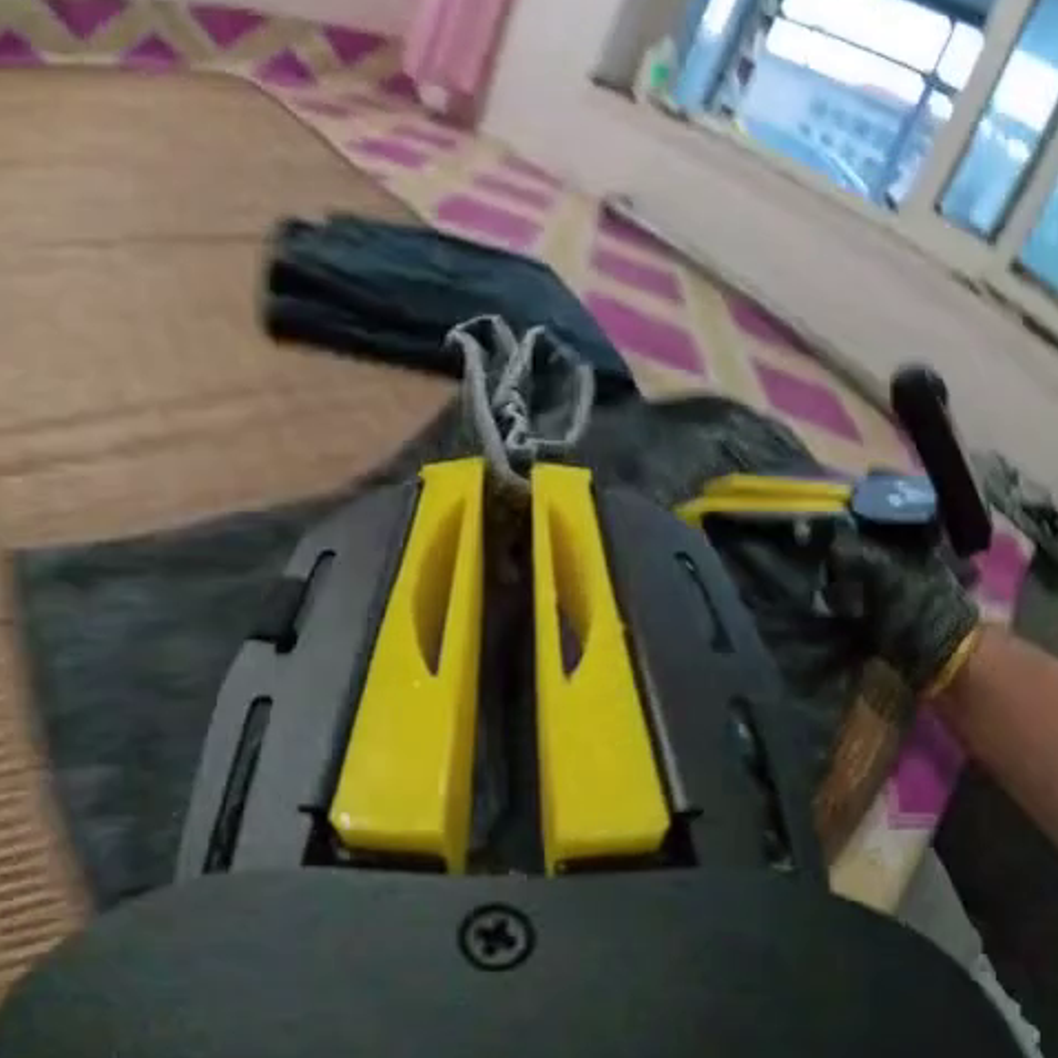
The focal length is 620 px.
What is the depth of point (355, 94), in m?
1.558
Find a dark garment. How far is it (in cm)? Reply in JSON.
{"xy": [366, 288], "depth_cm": 55.2}
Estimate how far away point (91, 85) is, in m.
1.001
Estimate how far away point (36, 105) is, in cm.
82.8
